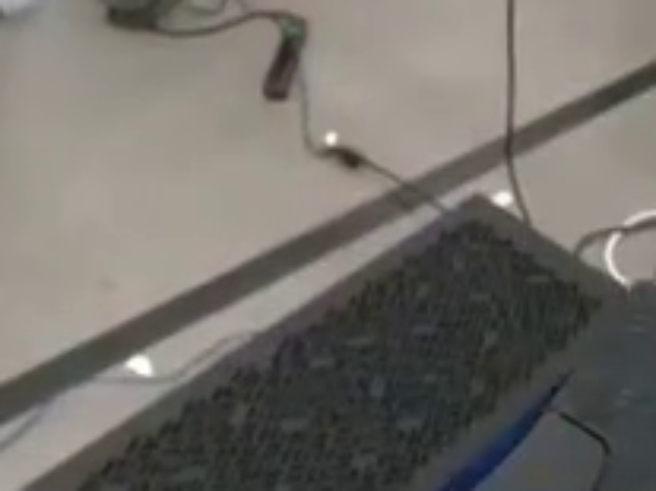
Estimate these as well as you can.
**Work out whether pixel 597,435 or pixel 248,432 is the more distant one.**
pixel 248,432

**Of pixel 213,99 and pixel 33,413, which one is farther from the camera?**
pixel 213,99

**Camera-to-pixel 318,121 range (feet)?**
7.3 feet

